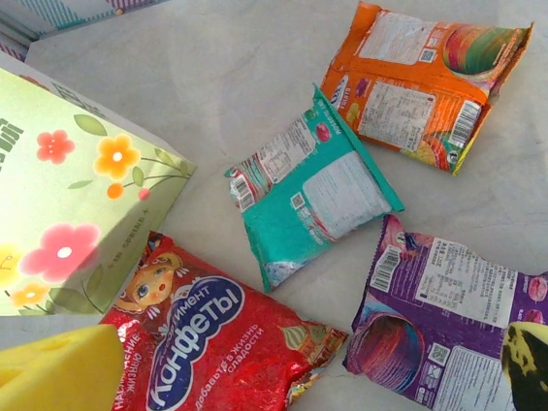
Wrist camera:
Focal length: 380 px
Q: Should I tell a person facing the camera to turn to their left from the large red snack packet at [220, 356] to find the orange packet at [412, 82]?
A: yes
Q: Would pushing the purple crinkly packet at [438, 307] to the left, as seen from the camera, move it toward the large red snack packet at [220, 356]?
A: yes
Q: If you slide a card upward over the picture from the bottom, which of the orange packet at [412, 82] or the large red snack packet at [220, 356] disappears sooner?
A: the large red snack packet
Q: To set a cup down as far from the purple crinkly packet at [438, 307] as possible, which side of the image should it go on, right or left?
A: left
